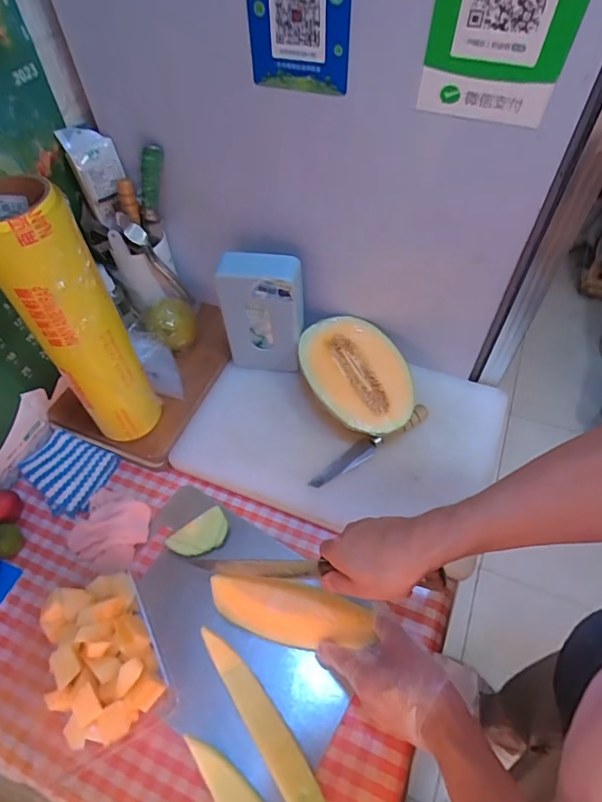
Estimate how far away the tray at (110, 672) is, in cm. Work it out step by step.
Endpoints: (59, 587), (106, 746)
Real size ≈ 19.2 cm
Size in the image = √((106 − 59)² + (746 − 587)²) = 166 px
Focal length ≈ 470 px
Distance from the camera = focal length × real size ÷ size in the image = 470 × 19.2 ÷ 166 = 54.4 cm
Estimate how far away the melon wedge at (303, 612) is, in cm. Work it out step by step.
Endpoints: (211, 594), (374, 634)
Real size ≈ 19.6 cm
Size in the image = √((374 − 211)² + (634 − 594)²) = 168 px
Distance from the camera = focal length × real size ÷ size in the image = 470 × 19.6 ÷ 168 = 54.8 cm
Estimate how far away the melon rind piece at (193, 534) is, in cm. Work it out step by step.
Endpoints: (169, 550), (224, 512)
Real size ≈ 9.0 cm
Size in the image = √((224 − 169)² + (550 − 512)²) = 67 px
Distance from the camera = focal length × real size ÷ size in the image = 470 × 9.0 ÷ 67 = 63.1 cm
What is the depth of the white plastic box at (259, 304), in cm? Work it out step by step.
Endpoints: (260, 253), (260, 369)
Real size ≈ 17.8 cm
Size in the image = 369 − 253 = 116 px
Distance from the camera = focal length × real size ÷ size in the image = 470 × 17.8 ÷ 116 = 72.1 cm
